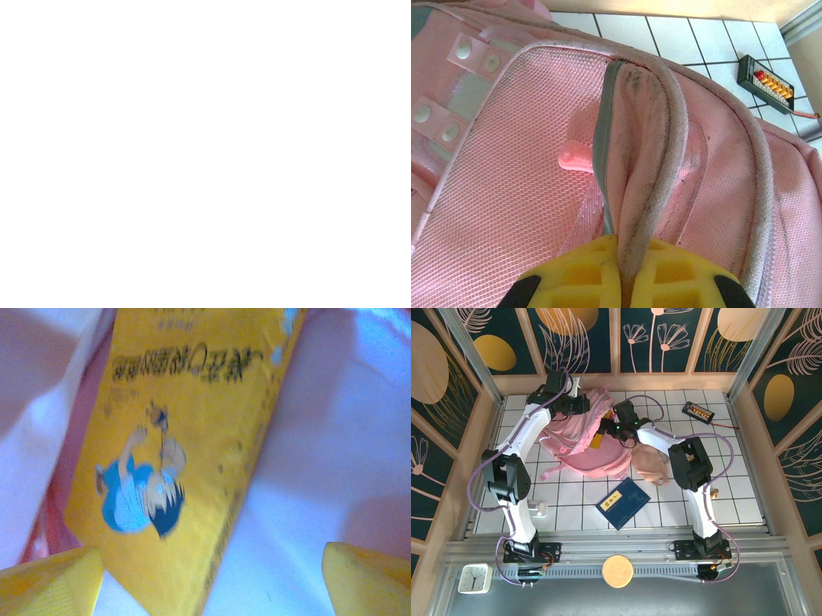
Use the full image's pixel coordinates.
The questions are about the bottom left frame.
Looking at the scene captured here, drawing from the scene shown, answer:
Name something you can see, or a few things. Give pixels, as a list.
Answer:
- yellow cartoon-cover book (186, 429)

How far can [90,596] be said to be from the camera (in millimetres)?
86

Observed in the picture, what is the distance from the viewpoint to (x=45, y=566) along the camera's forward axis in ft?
0.245

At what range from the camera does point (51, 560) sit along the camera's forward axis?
79 millimetres

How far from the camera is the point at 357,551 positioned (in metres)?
0.080

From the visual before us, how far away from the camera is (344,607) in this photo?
0.261ft

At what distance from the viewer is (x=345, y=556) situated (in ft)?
0.256

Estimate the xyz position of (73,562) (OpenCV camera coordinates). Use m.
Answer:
(-0.041, 0.030, 0.077)

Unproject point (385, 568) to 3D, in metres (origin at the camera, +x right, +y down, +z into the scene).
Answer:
(0.049, 0.029, 0.069)

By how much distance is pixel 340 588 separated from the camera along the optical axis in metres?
0.081

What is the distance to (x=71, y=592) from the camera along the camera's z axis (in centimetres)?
7.4
